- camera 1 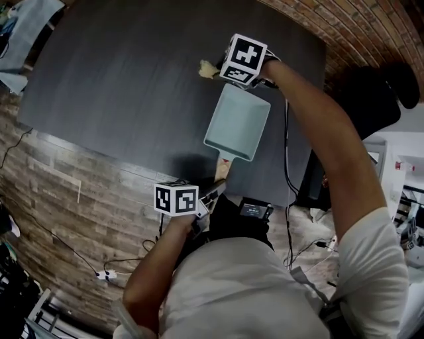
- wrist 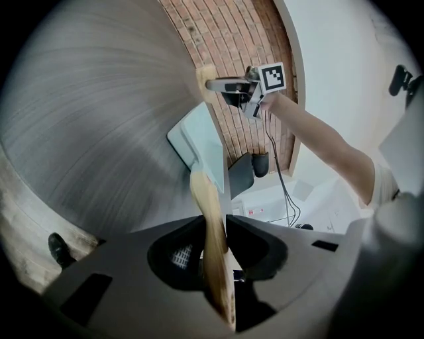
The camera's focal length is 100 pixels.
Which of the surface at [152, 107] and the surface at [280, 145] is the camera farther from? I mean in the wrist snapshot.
the surface at [280, 145]
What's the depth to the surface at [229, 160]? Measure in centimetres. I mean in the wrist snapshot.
103.6 centimetres
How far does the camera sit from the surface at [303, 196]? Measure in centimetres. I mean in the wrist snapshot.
111.0 centimetres
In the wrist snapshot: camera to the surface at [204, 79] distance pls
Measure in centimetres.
19.6 centimetres
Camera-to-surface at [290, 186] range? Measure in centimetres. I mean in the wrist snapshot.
114.0 centimetres
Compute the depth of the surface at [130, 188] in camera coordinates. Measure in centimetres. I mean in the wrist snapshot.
6.6 centimetres
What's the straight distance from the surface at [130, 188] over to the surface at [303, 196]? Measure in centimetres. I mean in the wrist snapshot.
172.9 centimetres
